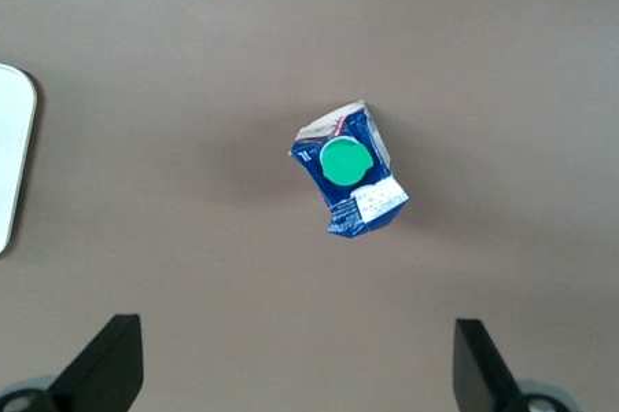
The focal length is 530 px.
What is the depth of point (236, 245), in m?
0.58
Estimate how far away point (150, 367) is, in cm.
60.6
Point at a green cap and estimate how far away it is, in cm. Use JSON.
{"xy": [345, 159], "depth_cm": 37.5}
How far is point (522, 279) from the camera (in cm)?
57.5
